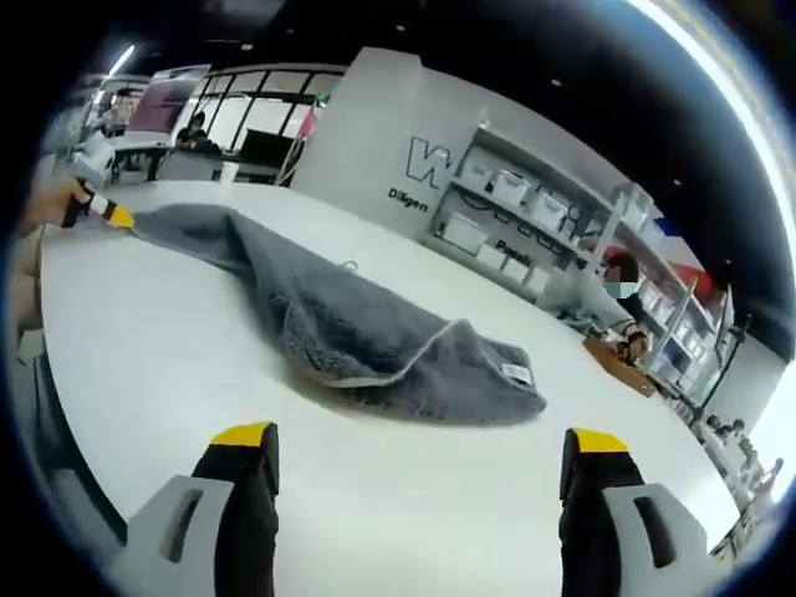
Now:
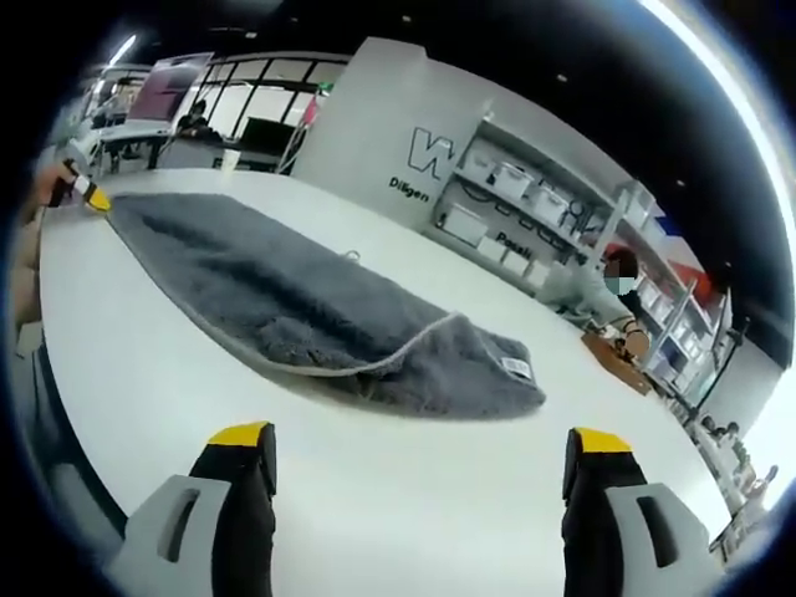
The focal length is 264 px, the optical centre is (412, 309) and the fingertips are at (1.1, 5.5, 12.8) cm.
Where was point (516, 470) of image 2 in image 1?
[516, 477]
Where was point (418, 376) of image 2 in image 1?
[416, 381]
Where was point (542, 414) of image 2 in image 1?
[543, 420]
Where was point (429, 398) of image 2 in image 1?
[425, 403]
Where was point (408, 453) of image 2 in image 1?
[408, 459]
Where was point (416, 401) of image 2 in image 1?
[409, 405]
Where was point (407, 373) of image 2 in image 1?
[406, 379]
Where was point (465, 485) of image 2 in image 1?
[464, 492]
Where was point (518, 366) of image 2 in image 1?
[518, 372]
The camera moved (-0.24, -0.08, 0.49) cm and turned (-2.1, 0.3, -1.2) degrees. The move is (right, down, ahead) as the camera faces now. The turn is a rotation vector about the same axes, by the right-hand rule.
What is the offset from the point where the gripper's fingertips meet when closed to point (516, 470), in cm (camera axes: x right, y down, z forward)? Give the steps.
Match in image 1: (516, 477)
Lens distortion: too large to triangulate
Depth by eye ≈ 19.5 cm
Right of the camera ≈ 9.6 cm
Down from the camera ≈ 14.8 cm
From the fingertips = (right, down, depth) - fingertips = (9.6, 14.8, 19.5) - (1.1, 5.5, 12.8) = (8.5, 9.3, 6.7) cm
Is that point where the fingertips would close? no
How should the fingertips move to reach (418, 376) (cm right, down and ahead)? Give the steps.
Match in image 1: (416, 381)
Lens distortion: small
With the camera's turn undone = (416, 381) rotated by (2.1, -0.3, 1.2) degrees = (413, 371)
Disparity in x = 413 - 418 = -5 px, too small to triangulate
Depth by eye ≈ 22.9 cm
Right of the camera = (x - centre x) · depth / focal length = (418 - 412) · 22.9 / 264 = 0.5 cm
Down from the camera = (y - centre y) · depth / focal length = (376 - 309) · 22.9 / 264 = 5.8 cm
From the fingertips = (right, down, depth) - fingertips = (0.5, 5.8, 22.9) - (1.1, 5.5, 12.8) = (-0.6, 0.3, 10.1) cm
Is that point where the fingertips would close? no
